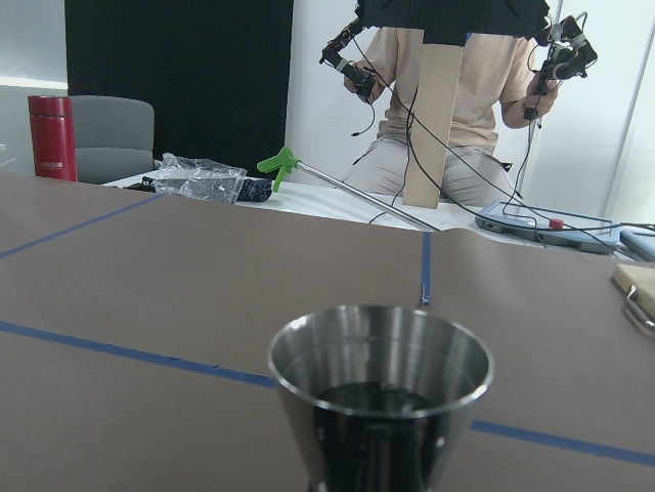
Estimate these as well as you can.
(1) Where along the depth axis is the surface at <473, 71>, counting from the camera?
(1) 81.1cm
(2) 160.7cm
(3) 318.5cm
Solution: (2)
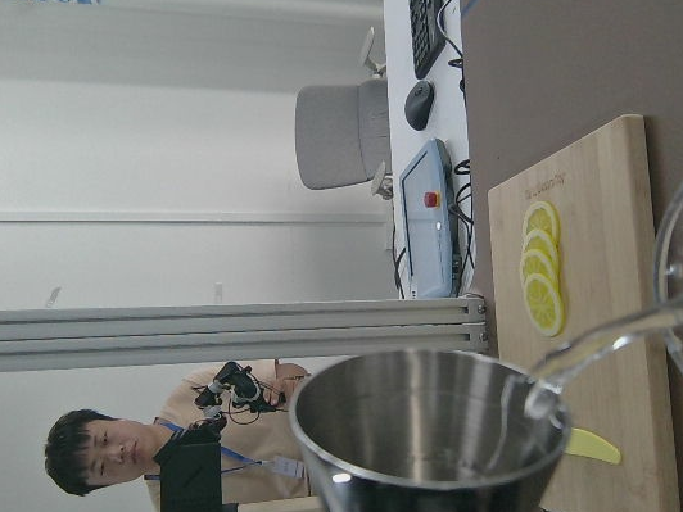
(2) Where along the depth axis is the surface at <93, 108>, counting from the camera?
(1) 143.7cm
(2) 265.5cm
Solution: (2)
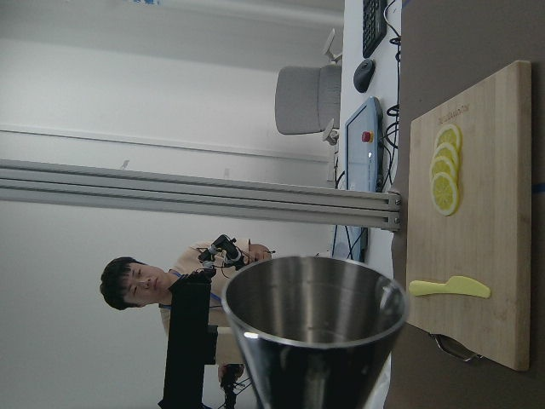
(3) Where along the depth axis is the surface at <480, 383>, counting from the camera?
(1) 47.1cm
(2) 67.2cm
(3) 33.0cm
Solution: (1)
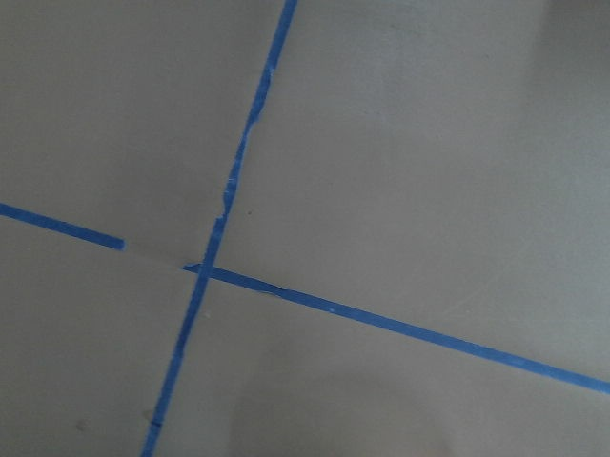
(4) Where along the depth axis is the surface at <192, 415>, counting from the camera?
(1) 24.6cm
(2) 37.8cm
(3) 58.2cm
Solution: (2)
